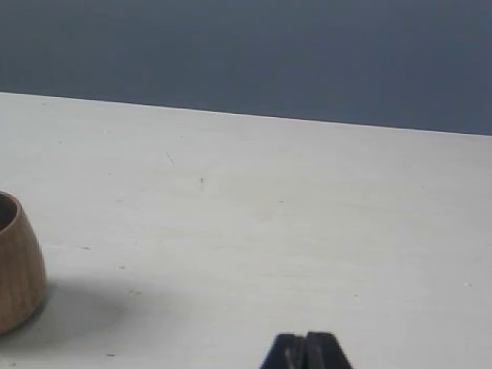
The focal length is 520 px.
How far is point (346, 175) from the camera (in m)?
0.561
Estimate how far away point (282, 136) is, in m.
0.625
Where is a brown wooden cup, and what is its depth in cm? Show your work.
Position in the image: (0, 264)
Endpoints: (10, 195), (10, 331)
Span in pixels = 331 - 195 = 136 px
Real span ≈ 8.4 cm
Depth = focal length × real span / span in pixels = 520 × 8.4 / 136 = 32.1 cm
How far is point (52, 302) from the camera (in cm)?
36.3
